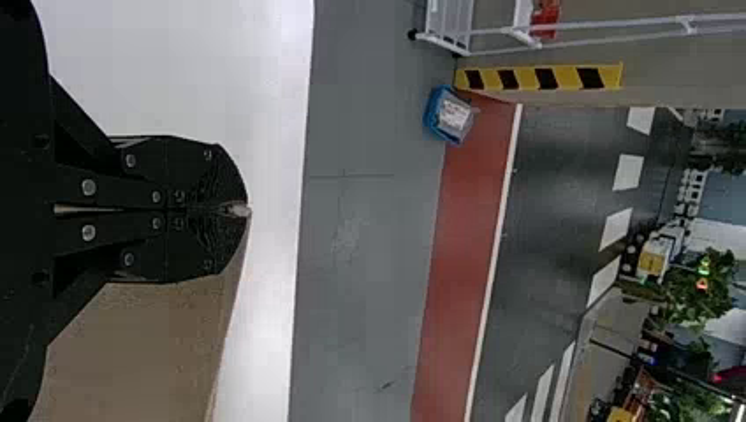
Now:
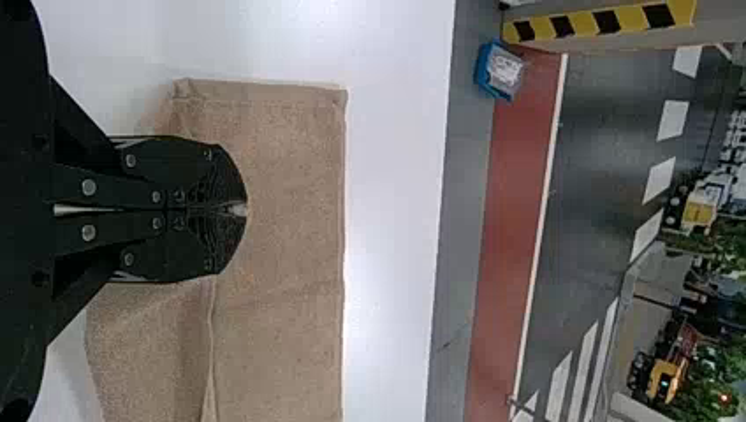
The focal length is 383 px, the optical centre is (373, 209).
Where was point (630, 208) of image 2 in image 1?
[587, 253]
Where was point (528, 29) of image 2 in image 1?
[478, 78]
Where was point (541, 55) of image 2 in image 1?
[493, 103]
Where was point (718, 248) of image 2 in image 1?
[670, 297]
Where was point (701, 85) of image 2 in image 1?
[655, 141]
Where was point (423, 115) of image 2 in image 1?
[275, 157]
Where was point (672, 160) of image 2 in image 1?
[629, 210]
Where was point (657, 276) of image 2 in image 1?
[613, 323]
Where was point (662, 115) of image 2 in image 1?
[617, 167]
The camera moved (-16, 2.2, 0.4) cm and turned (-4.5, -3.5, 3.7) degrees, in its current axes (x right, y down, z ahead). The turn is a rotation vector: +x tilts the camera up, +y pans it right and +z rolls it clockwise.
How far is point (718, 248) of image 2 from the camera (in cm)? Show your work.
Same point in image 1: (670, 297)
Lens distortion: small
Without the rotation = (670, 297) rotated by (4.5, 3.5, -3.7) degrees = (709, 249)
Disparity in x = 709 - 718 = -9 px, too small to triangulate
Depth by eye ≈ 668.7 cm
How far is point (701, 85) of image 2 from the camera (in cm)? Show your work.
Same point in image 1: (655, 141)
Lens distortion: small
Without the rotation = (655, 141) rotated by (4.5, 3.5, -3.7) degrees = (693, 85)
Disparity in x = 693 - 701 = -8 px, too small to triangulate
Depth by eye ≈ 697.9 cm
